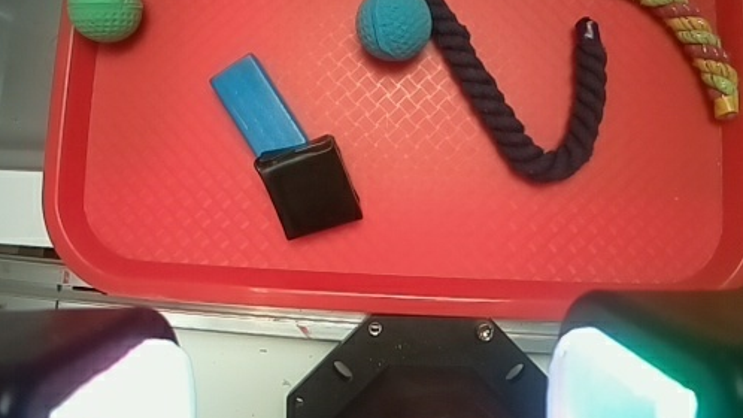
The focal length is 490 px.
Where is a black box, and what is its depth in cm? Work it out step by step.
Location: (309, 187)
Endpoints: (293, 148), (325, 228)
Size in the image = √((325 - 293)² + (228 - 148)²) = 86 px
Physical size ≈ 4.8 cm
Depth = focal length × physical size / size in the image = 490 × 4.8 / 86 = 27.3 cm
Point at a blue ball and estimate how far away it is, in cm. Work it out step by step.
Location: (393, 24)
Endpoints: (357, 23), (430, 23)
Size in the image = 430 - 357 = 73 px
Physical size ≈ 4.0 cm
Depth = focal length × physical size / size in the image = 490 × 4.0 / 73 = 26.8 cm
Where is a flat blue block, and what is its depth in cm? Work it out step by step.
Location: (254, 103)
Endpoints: (236, 125), (281, 96)
Size in the image = √((281 - 236)² + (125 - 96)²) = 54 px
Physical size ≈ 3.1 cm
Depth = focal length × physical size / size in the image = 490 × 3.1 / 54 = 28.1 cm
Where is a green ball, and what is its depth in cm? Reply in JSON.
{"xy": [105, 5], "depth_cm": 27.8}
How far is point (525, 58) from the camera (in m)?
0.29
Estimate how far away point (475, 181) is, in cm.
29.1
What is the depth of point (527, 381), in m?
0.26
